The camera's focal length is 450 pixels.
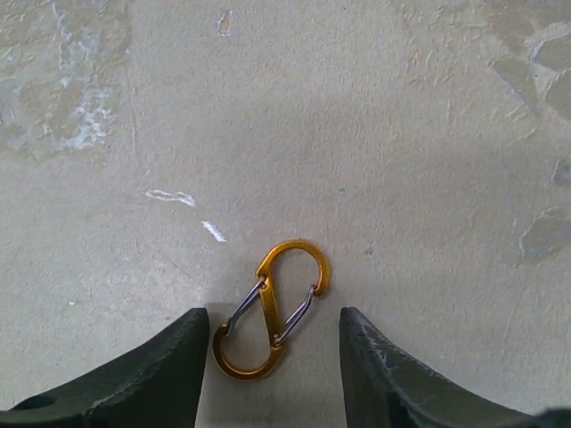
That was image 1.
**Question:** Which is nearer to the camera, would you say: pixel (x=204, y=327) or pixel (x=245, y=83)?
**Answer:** pixel (x=204, y=327)

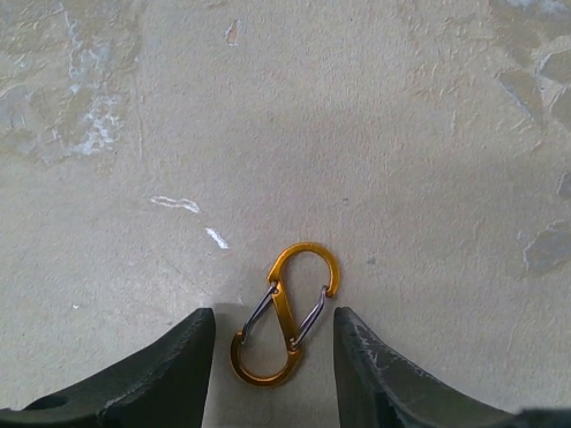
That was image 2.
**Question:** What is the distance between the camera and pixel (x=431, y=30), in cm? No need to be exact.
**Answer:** 16 centimeters

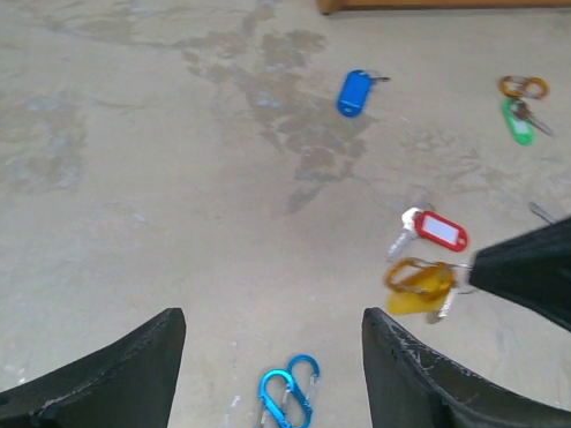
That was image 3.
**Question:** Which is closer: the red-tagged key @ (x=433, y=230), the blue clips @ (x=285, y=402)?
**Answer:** the blue clips

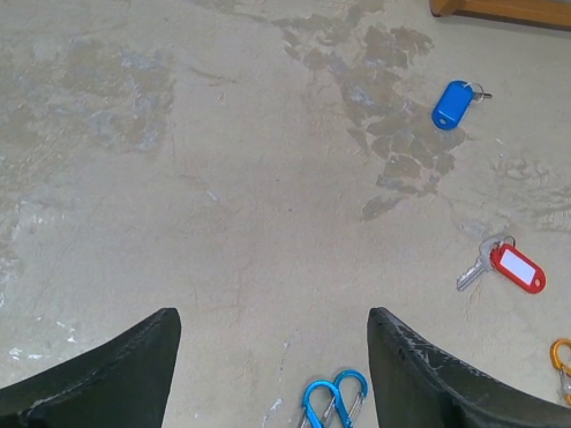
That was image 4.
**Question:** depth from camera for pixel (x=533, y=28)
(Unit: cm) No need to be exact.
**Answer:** 41 centimeters

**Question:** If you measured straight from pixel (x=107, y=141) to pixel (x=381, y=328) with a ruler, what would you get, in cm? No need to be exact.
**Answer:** 24 centimeters

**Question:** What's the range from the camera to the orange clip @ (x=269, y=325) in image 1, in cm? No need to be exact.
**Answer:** 15 centimeters

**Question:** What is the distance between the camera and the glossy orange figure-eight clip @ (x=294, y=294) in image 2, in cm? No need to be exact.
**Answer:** 15 centimeters

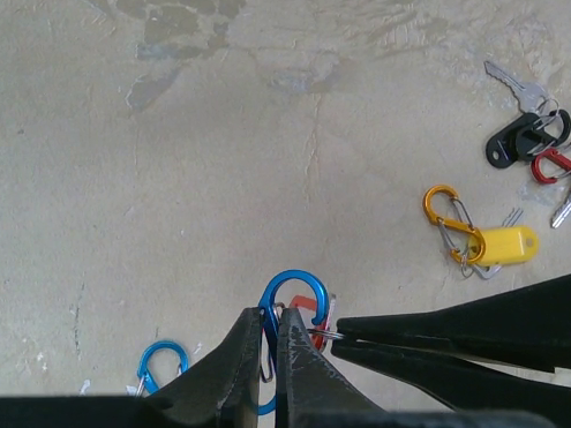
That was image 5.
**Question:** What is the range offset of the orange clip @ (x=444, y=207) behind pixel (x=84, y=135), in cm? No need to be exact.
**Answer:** 4 centimeters

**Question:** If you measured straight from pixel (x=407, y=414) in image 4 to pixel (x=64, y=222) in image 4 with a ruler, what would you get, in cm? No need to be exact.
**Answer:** 25 centimeters

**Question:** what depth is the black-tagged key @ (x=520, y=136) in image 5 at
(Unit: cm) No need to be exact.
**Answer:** 28 centimeters

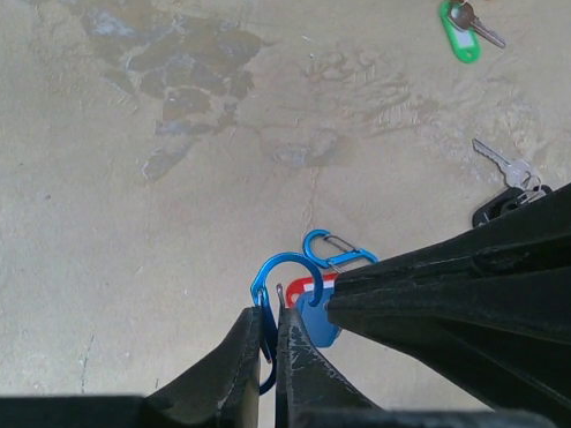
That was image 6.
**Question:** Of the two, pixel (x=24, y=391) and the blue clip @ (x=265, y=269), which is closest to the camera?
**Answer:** the blue clip @ (x=265, y=269)

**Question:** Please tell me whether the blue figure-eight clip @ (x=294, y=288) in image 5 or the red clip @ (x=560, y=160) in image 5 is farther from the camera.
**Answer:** the red clip

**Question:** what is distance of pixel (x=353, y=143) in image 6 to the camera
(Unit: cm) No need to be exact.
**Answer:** 29 centimeters

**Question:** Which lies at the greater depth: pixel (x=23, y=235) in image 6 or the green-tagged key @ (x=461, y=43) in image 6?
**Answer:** the green-tagged key @ (x=461, y=43) in image 6

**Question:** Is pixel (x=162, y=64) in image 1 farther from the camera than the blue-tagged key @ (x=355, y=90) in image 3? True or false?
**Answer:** false

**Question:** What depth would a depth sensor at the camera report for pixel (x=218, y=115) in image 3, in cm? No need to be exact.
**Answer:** 36 centimeters

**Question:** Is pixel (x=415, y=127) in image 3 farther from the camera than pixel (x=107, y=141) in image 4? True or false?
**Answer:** true

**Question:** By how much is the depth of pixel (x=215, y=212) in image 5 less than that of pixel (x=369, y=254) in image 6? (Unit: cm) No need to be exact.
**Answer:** 4 centimeters

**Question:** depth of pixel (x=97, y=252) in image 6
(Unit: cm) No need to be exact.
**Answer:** 25 centimeters

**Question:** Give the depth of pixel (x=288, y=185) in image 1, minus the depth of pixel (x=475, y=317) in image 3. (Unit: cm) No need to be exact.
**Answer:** -18 centimeters

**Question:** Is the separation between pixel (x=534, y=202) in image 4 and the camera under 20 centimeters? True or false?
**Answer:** false

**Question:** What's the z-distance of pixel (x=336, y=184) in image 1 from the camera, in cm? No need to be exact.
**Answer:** 15 centimeters

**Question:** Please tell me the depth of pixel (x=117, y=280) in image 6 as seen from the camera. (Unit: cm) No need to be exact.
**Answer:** 25 centimeters

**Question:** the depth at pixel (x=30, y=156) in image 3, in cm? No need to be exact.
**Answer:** 32 centimeters

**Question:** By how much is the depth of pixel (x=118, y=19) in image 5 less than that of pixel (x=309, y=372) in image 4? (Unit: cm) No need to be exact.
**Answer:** 4 centimeters

